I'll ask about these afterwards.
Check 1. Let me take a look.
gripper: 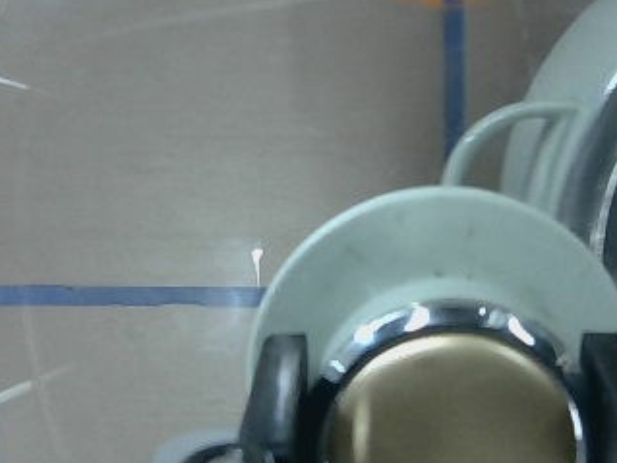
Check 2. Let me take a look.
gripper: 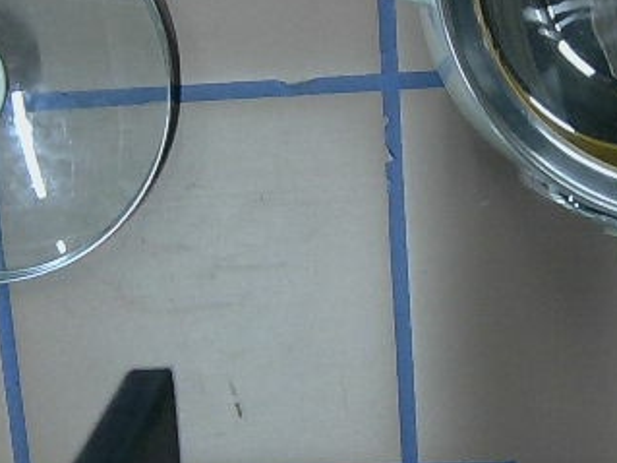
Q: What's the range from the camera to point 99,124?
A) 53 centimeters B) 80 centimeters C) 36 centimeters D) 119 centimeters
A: A
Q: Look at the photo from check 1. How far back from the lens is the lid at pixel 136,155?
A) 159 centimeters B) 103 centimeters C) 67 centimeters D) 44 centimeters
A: D
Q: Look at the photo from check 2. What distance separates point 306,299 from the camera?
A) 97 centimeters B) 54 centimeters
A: B
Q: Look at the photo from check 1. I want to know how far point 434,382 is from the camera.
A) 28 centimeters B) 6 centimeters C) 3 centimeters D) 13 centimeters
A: D
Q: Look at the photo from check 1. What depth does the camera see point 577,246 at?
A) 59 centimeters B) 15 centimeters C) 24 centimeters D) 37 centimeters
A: B
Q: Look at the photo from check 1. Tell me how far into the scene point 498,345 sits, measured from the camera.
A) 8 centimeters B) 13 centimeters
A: B
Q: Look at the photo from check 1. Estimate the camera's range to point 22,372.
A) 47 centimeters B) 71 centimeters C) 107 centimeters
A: A
